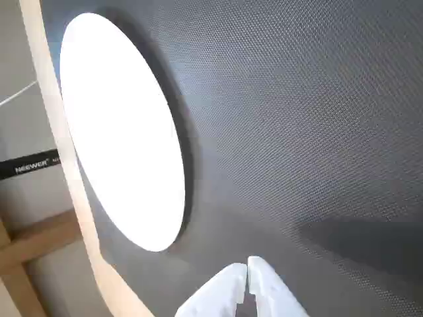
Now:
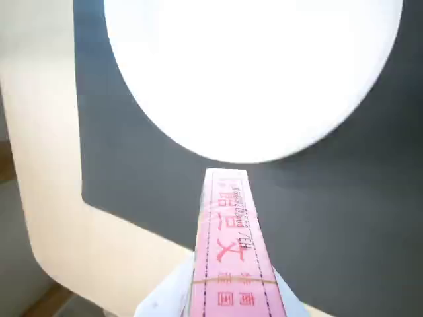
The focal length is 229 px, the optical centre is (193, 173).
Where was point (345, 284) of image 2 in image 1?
out of view
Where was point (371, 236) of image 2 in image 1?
out of view
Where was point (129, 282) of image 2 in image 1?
out of view
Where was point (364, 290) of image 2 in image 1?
out of view
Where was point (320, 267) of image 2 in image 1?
out of view
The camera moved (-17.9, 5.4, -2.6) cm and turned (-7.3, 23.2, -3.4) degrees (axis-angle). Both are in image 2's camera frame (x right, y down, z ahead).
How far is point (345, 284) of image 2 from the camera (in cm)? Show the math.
In image 1: out of view, so can't triangulate
Depth by eye ≈ 19.5 cm
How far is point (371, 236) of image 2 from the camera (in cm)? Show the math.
In image 1: out of view, so can't triangulate
Depth by eye ≈ 17.1 cm
